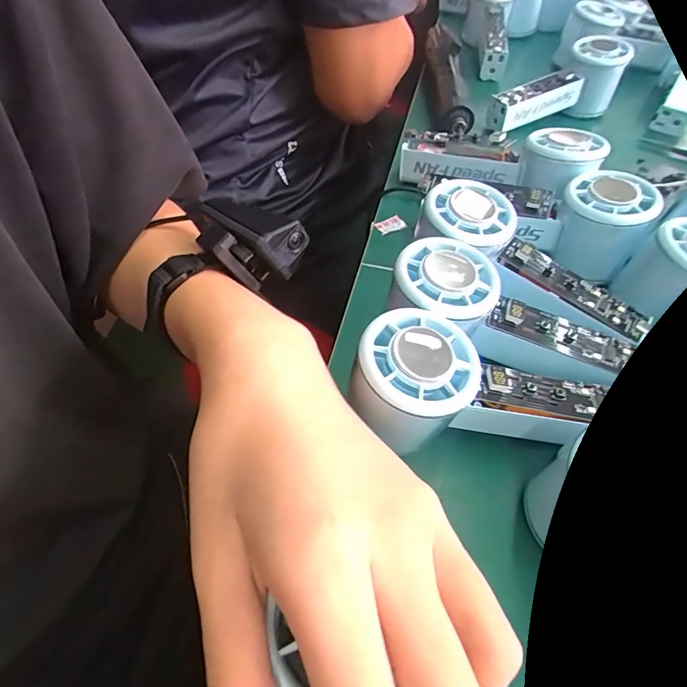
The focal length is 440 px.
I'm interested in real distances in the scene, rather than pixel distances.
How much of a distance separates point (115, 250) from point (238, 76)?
0.912ft

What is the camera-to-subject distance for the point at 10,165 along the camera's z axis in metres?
0.20

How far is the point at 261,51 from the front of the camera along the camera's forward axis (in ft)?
1.51

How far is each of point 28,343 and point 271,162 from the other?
0.39 metres

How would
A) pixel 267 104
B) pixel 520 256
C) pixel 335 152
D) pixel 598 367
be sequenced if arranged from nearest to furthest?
pixel 598 367 < pixel 520 256 < pixel 267 104 < pixel 335 152

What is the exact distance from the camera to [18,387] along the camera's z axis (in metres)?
0.23

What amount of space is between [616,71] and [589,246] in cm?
27.9

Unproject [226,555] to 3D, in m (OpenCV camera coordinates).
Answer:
(-0.037, 0.067, 0.140)

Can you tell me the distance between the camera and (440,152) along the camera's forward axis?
0.37 meters

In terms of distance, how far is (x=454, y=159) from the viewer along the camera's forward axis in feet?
1.18

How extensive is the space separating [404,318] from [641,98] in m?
0.65

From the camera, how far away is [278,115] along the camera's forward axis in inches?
19.50

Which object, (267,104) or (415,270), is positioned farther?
(267,104)

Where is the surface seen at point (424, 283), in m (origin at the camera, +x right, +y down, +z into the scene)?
(0.043, -0.032, 0.236)

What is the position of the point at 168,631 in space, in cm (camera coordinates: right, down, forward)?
(-12.6, 20.8, 31.9)

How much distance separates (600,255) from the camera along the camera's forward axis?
30.2 cm

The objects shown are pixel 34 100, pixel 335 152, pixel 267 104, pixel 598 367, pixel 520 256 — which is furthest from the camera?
pixel 335 152

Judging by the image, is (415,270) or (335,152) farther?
(335,152)

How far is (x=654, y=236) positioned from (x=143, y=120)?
314 mm

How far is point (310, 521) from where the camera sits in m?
0.12

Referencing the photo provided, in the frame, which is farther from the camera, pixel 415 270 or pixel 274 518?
pixel 415 270

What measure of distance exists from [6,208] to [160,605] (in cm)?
28.3

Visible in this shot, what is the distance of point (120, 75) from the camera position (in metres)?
0.24
